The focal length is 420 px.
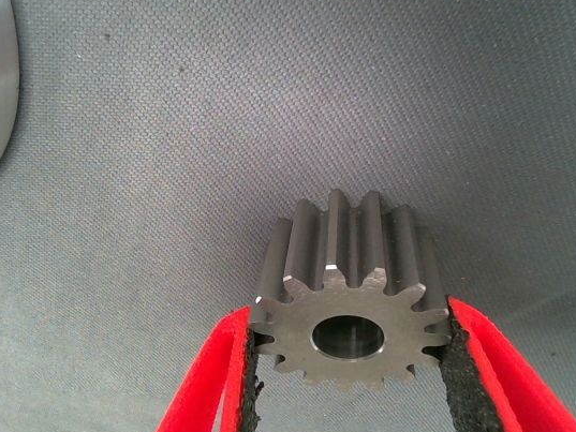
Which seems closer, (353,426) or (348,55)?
(348,55)

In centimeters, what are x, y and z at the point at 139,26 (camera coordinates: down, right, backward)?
(-3.5, -2.8, -7.8)

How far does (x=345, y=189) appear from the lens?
0.306 ft

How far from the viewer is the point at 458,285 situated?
107 mm

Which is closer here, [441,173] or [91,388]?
[441,173]

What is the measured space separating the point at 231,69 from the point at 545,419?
8.1cm

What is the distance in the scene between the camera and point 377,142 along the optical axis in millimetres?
86

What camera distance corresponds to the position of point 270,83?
0.081 m

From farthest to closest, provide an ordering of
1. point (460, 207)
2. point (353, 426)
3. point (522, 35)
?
1. point (353, 426)
2. point (460, 207)
3. point (522, 35)

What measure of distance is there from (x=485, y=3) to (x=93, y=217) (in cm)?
9.9

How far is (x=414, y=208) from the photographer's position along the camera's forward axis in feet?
0.309

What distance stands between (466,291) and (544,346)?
3.5cm

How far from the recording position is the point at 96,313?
132mm

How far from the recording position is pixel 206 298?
121mm

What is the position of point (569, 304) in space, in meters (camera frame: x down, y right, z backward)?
(0.024, 0.075, -0.106)

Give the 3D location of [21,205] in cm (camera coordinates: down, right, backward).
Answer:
(-0.3, -6.8, -10.8)

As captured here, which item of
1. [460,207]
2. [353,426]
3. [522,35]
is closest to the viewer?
[522,35]

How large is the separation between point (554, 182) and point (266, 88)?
0.211ft

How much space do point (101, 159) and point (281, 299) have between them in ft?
0.175

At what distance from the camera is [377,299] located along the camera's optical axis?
0.077 m

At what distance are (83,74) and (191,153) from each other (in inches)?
1.03

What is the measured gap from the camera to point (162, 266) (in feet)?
0.379
